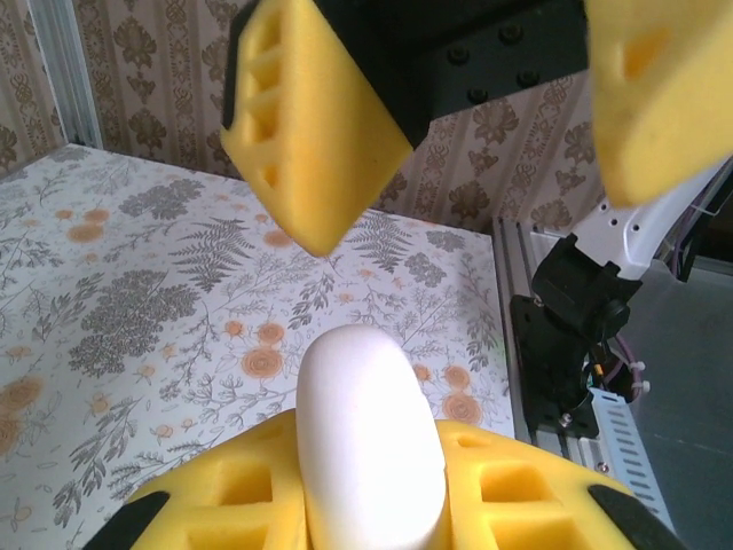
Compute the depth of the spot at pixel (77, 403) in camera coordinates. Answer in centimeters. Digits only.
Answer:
38
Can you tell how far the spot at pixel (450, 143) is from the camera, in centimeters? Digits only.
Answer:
70
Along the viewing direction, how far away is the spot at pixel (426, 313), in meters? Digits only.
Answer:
0.54
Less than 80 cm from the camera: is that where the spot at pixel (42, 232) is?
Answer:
yes
